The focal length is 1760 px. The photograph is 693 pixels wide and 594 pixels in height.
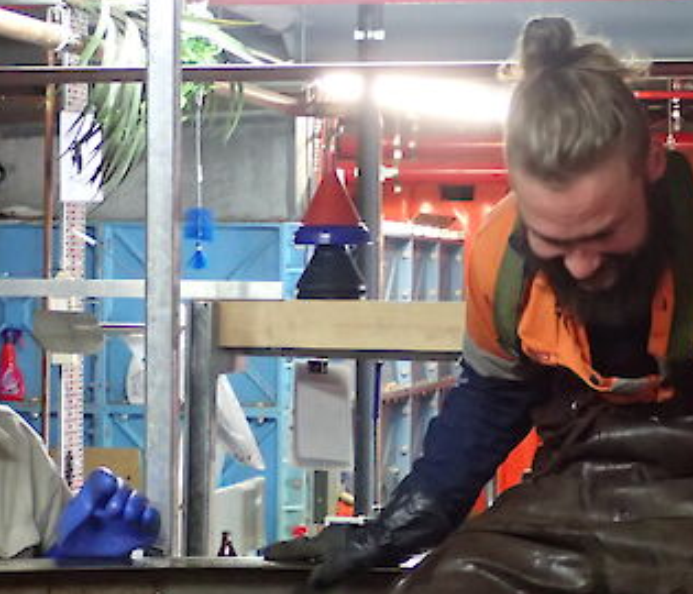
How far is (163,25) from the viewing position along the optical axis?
267cm

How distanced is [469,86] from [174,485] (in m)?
5.53

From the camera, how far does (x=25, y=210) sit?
9.96 meters

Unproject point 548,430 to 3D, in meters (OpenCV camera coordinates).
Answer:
(0.29, 0.19, 2.50)

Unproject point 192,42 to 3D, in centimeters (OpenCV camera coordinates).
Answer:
(-65, -107, 746)

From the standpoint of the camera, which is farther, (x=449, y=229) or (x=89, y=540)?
(x=449, y=229)

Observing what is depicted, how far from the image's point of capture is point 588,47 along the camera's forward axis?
2.34 metres

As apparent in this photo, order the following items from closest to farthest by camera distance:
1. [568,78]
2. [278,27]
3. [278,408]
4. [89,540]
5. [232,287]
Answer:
[568,78] < [89,540] < [232,287] < [278,27] < [278,408]

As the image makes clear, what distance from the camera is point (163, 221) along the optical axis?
271 cm

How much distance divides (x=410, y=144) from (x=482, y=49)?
6.96 feet

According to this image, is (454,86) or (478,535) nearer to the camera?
(478,535)

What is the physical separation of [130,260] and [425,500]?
291 inches

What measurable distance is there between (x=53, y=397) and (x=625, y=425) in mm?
7487

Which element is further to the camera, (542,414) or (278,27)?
(278,27)

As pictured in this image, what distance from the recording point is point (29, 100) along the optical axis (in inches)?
369

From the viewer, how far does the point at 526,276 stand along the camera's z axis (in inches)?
92.3

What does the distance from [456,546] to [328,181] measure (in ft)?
8.25

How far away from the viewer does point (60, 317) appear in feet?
12.3

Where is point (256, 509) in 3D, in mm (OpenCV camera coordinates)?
(-428, 1006, 8309)

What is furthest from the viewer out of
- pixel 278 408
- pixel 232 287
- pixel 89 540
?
pixel 278 408

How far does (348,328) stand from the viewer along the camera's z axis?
3088 mm

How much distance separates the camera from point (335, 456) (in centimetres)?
347

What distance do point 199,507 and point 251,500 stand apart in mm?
4846
